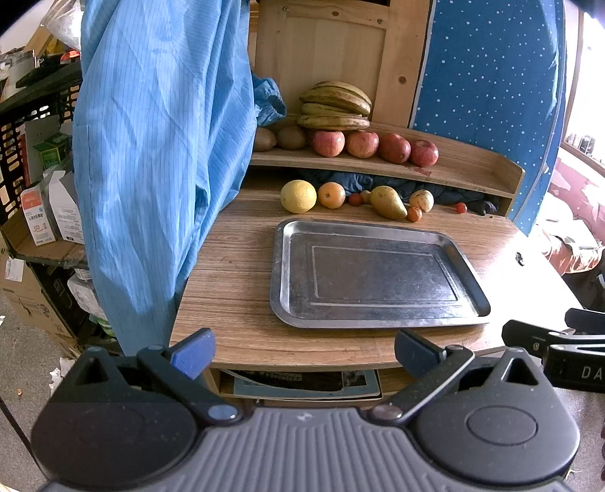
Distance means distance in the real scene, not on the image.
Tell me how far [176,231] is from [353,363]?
23.8 centimetres

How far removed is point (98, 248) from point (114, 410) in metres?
0.287

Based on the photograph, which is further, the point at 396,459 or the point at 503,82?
the point at 503,82

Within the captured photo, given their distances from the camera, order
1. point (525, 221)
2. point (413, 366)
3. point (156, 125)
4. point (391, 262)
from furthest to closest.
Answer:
1. point (525, 221)
2. point (391, 262)
3. point (156, 125)
4. point (413, 366)

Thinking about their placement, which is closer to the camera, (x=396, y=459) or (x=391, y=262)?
(x=396, y=459)

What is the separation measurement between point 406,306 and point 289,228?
0.657 feet

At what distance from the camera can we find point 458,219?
52.5cm

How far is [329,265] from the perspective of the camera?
369mm

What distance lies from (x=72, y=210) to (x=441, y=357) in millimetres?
580

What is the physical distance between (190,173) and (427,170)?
1.563 ft

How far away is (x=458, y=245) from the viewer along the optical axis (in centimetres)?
44.8

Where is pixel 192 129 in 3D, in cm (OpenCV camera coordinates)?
(-12.8, -15.1, 27.6)

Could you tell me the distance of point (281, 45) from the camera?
0.442 m

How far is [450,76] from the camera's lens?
1.506ft

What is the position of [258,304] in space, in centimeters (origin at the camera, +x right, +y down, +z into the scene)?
(-5.1, 4.7, 30.7)

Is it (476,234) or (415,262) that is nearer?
(415,262)

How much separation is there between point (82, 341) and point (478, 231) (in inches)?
41.63

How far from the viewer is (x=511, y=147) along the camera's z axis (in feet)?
1.809

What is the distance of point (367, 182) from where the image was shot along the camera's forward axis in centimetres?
51.9

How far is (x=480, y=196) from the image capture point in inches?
21.83

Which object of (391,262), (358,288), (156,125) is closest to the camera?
(156,125)

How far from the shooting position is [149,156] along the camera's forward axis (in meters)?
0.264

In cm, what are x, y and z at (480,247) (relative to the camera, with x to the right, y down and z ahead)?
(33.1, -2.8, 45.1)
